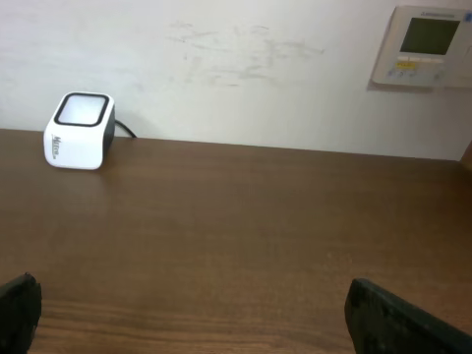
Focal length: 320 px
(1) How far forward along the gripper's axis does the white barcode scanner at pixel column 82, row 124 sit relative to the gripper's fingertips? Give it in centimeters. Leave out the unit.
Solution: 40.7
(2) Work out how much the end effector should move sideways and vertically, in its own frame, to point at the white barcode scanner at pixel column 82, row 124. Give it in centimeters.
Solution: 17.2 left, 6.0 down
